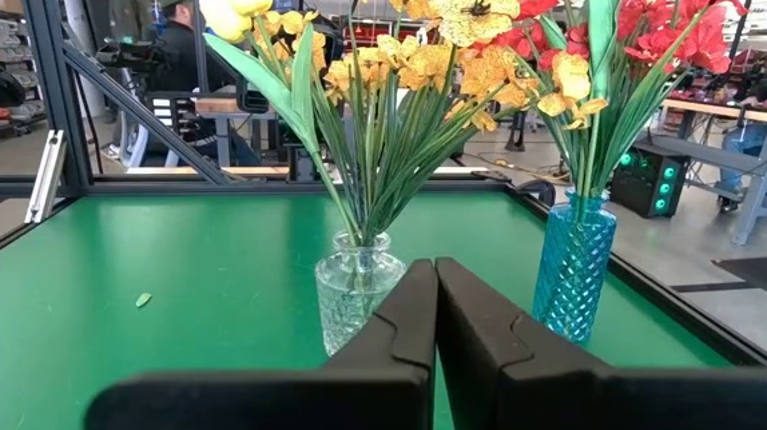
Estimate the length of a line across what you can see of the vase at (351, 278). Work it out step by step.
Actual span ≈ 8.1 cm
Endpoints: (321, 317), (386, 234)
Span in the image = √((386 − 321)² + (317 − 234)²) = 105 px
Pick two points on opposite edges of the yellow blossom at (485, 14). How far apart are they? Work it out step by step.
Actual span ≈ 3.6 cm
Endpoints: (438, 14), (516, 14)
Span in the image = 516 − 438 = 78 px
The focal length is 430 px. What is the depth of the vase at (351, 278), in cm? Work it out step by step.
Depth = focal length × actual span ÷ span in the image = 430 × 8.1 ÷ 105 = 33.2 cm
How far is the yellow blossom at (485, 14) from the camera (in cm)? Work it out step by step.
Depth = focal length × actual span ÷ span in the image = 430 × 3.6 ÷ 78 = 19.8 cm
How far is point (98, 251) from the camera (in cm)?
50.9
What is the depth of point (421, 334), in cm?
6.8
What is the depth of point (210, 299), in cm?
42.5
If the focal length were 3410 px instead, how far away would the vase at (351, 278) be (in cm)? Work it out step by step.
Depth = focal length × actual span ÷ span in the image = 3410 × 8.1 ÷ 105 = 263.1 cm
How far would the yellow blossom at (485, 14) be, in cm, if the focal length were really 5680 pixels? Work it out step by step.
Depth = focal length × actual span ÷ span in the image = 5680 × 3.6 ÷ 78 = 262.2 cm
